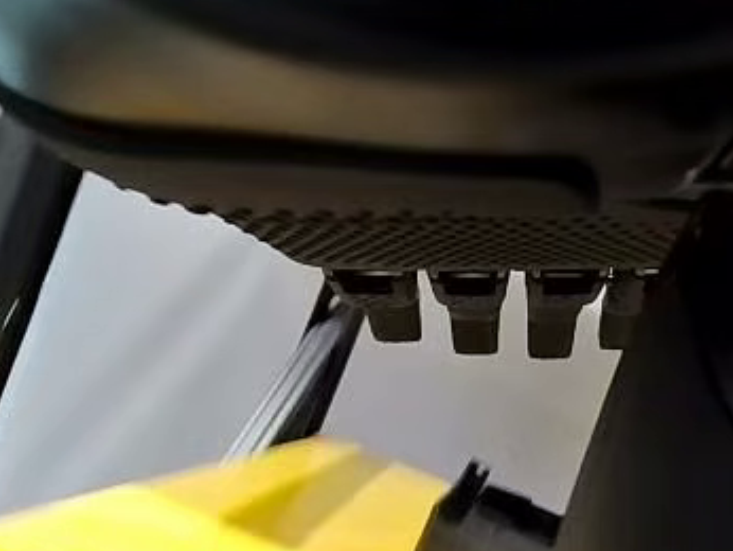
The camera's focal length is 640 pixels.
From the camera, how far is the spot at [693, 448]?
Answer: Roughly 5.6 centimetres.
How far does the camera sit from the spot at [424, 187]?
Answer: Roughly 6.9 centimetres.
Find the distance between the spot at [545, 121] and the camera.
Answer: Roughly 5.6 centimetres.
